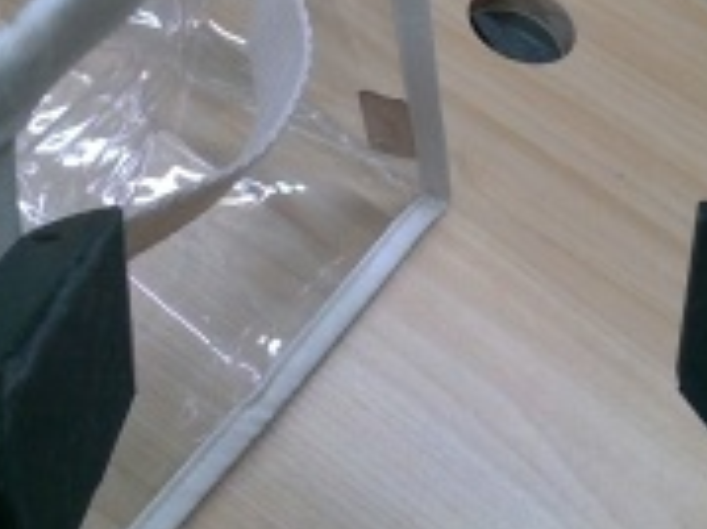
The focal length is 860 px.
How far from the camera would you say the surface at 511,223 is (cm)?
32.6 centimetres
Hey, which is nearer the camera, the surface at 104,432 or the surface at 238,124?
The surface at 104,432
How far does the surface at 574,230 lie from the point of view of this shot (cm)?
32.9 centimetres
